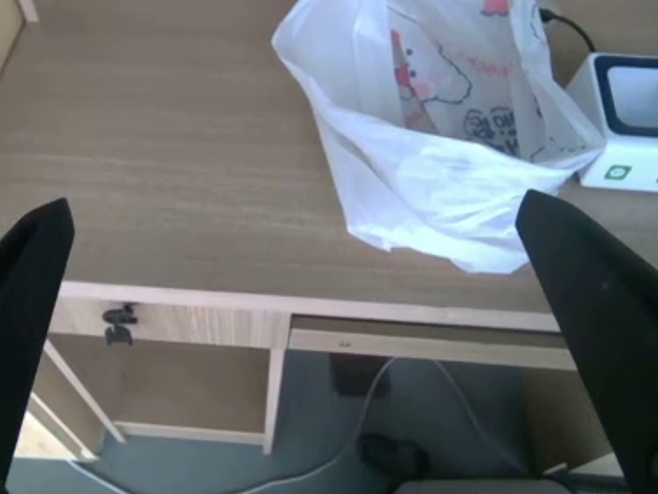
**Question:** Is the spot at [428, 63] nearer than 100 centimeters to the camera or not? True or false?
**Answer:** True

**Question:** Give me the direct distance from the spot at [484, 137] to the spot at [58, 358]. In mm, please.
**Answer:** 546 millimeters

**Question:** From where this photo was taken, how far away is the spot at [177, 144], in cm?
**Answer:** 52.4 centimeters

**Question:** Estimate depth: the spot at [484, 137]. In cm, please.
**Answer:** 57.3 centimeters

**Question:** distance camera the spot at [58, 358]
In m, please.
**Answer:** 0.675 meters

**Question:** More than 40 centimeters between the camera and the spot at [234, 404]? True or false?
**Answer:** True

